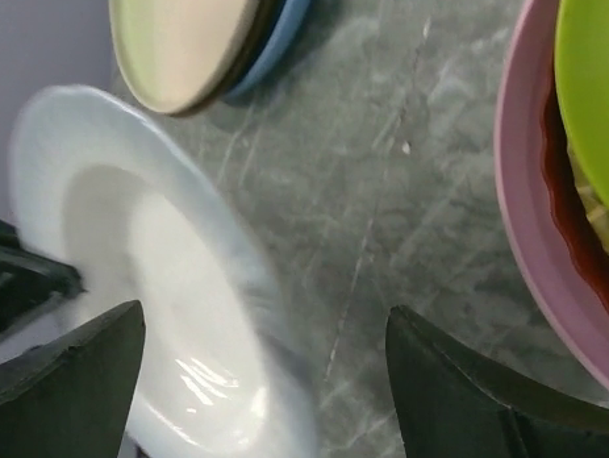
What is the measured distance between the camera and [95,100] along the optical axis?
16.2 centimetres

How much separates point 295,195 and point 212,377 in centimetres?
15.0

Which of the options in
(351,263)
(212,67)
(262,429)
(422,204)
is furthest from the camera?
(212,67)

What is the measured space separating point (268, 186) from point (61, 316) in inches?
6.42

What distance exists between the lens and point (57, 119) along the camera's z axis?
185 millimetres

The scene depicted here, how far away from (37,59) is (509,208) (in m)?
0.63

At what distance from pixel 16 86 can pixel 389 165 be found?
0.55 m

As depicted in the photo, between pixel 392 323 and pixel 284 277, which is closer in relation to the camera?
pixel 392 323

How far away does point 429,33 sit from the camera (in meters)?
0.25

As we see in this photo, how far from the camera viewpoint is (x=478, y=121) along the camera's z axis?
22.9cm

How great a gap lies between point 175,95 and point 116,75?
32.2 centimetres

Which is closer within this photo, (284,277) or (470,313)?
(470,313)

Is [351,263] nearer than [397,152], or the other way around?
[397,152]

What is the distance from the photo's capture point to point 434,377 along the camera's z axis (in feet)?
0.33

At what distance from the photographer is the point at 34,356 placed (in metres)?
0.10

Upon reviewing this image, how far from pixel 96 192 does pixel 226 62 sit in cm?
13.7

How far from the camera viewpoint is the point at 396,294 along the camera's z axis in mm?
268

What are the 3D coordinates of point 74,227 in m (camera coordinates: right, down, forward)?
(-0.103, -0.001, 0.227)

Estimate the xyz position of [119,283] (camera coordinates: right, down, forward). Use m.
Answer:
(-0.089, 0.026, 0.243)

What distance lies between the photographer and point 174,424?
0.23m

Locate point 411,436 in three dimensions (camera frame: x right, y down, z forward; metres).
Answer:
(0.025, 0.048, 0.120)

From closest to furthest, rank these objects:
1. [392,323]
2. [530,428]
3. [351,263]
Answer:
[530,428]
[392,323]
[351,263]

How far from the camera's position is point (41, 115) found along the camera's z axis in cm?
18.7
